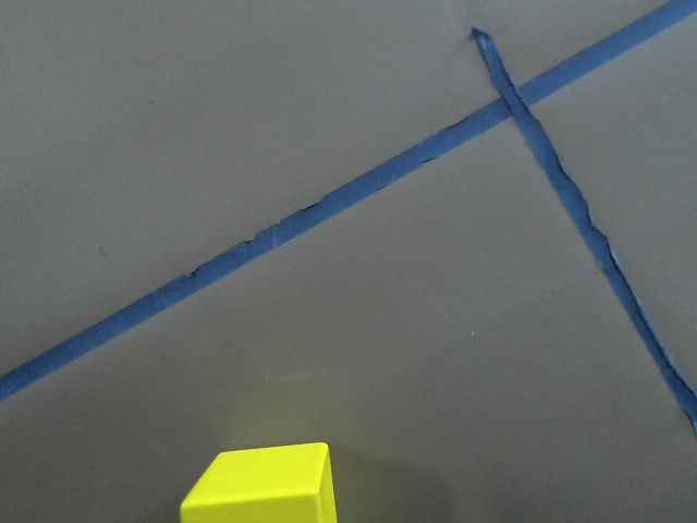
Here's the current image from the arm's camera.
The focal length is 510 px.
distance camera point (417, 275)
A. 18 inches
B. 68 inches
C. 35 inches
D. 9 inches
D.
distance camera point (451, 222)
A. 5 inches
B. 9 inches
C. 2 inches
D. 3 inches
B.
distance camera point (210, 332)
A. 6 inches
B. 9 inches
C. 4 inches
B.
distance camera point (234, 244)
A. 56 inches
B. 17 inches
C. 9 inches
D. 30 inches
C.
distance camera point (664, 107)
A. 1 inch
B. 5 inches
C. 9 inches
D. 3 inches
C.
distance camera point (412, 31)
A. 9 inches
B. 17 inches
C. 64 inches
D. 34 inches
A.
